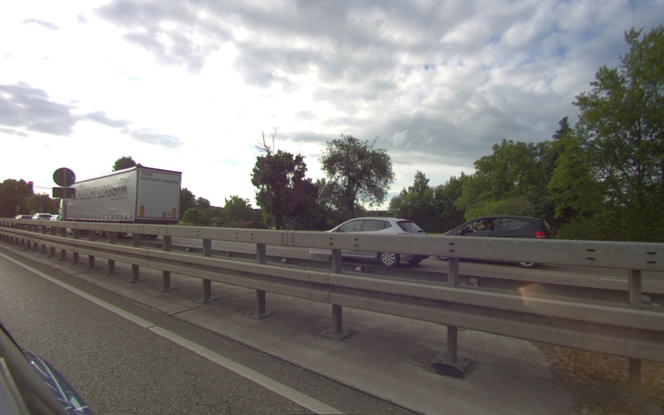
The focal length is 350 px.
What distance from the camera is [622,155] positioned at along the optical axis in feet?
45.3

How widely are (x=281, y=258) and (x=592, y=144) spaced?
13.6 m

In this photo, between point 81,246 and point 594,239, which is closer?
point 594,239

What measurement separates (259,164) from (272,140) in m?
2.01

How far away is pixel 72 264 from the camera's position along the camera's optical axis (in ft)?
31.8

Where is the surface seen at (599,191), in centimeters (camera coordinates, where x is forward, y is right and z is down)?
(1405, 1110, -60)

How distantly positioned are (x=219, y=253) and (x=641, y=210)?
1627 centimetres

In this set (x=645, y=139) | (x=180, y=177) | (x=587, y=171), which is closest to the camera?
(x=645, y=139)

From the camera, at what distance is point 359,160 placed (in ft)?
71.6

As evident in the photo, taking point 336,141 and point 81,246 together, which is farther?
point 336,141

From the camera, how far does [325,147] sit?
22.5m

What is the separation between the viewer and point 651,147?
1280 cm

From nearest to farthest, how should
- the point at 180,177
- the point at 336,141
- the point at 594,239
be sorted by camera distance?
1. the point at 594,239
2. the point at 180,177
3. the point at 336,141

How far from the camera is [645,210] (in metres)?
13.2

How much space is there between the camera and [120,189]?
20.4 meters

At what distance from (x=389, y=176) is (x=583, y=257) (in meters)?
18.7

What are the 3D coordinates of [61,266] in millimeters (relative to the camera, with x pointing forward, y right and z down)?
(9334, -7181, 1590)

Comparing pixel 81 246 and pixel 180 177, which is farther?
pixel 180 177

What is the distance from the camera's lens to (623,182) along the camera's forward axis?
13997 mm

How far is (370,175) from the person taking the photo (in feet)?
72.9

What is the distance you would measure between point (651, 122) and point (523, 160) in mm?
33994

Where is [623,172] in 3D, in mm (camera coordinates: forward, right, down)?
(14071, 12102, -1364)

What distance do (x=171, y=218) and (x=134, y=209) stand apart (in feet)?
6.87
